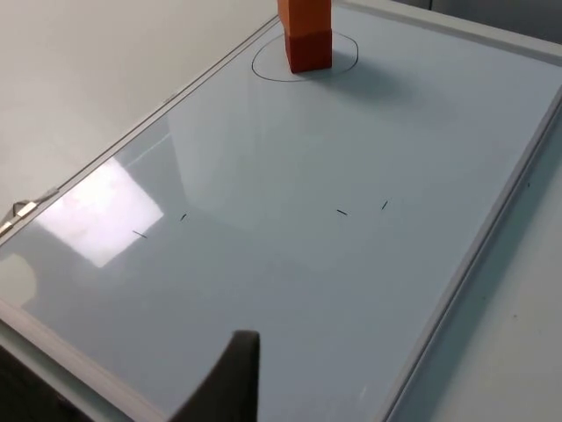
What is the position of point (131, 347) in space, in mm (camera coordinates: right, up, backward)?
(-116, -95, -420)

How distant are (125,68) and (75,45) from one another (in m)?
0.10

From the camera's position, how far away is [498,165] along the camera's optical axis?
0.53m

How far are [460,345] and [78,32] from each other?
2.154 feet

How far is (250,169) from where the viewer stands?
547 mm

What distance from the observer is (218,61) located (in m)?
0.68

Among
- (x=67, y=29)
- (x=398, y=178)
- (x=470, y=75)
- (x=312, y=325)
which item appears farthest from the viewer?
(x=67, y=29)

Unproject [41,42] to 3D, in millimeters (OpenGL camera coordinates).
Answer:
(-331, 255, -750)

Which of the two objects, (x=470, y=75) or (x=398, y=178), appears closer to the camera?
(x=398, y=178)

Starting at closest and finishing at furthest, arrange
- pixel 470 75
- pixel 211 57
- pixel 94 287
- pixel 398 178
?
pixel 94 287
pixel 398 178
pixel 470 75
pixel 211 57

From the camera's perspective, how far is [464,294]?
0.44 metres

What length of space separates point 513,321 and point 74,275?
367mm

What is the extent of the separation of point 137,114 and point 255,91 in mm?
141

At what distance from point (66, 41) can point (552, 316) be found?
68.4cm

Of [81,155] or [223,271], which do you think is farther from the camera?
[81,155]

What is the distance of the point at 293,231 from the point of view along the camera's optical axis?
1.604 feet

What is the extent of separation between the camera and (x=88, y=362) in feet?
1.36

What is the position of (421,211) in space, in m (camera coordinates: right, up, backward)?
(0.132, 0.014, -0.498)

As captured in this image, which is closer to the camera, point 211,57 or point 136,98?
point 136,98

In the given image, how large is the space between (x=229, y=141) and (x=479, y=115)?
27.2 cm

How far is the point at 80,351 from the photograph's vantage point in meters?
0.42

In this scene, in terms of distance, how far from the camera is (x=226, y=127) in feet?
1.95

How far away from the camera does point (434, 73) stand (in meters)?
0.64
